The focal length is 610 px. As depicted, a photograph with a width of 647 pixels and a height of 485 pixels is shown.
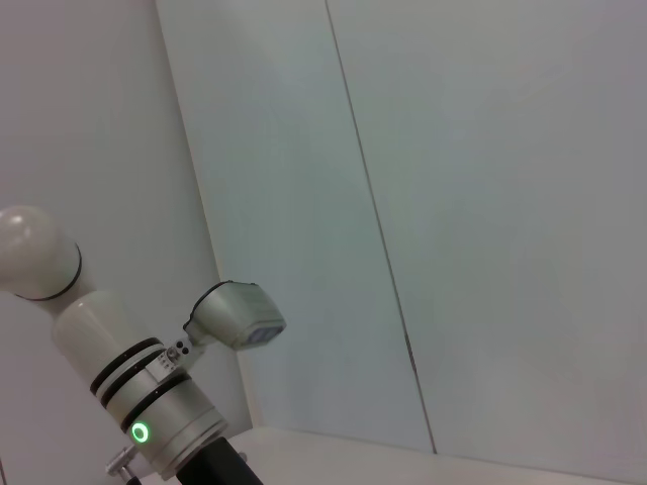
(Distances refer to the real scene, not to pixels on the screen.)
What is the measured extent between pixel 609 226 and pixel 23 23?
83.9 cm

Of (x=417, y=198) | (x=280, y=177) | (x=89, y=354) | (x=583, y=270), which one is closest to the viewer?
(x=89, y=354)

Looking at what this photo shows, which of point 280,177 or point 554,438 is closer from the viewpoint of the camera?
point 554,438

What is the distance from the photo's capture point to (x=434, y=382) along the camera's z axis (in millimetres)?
747

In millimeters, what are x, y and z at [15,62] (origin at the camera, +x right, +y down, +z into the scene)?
(-454, -263, 891)

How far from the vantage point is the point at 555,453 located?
63.5 cm

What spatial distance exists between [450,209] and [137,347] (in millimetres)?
379

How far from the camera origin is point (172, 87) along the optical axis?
1.090 m

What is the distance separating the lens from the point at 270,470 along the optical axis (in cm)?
85.0

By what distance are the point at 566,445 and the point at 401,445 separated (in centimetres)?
24.4

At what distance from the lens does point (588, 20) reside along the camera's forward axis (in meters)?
0.543

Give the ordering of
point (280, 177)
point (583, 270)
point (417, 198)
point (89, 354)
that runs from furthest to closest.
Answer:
point (280, 177) → point (417, 198) → point (583, 270) → point (89, 354)

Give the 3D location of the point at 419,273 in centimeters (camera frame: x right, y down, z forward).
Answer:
(10.7, 3.5, 73.9)

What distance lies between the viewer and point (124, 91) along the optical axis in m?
1.014

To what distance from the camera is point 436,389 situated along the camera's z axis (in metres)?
0.746

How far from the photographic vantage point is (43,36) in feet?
3.029

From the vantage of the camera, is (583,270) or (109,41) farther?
(109,41)

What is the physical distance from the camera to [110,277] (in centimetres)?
95.3

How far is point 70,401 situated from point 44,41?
0.534 m

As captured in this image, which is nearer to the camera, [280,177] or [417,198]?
[417,198]

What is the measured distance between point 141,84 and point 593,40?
745mm

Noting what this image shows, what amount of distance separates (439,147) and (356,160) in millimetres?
136

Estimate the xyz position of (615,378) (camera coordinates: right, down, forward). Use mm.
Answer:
(265, 125, 575)
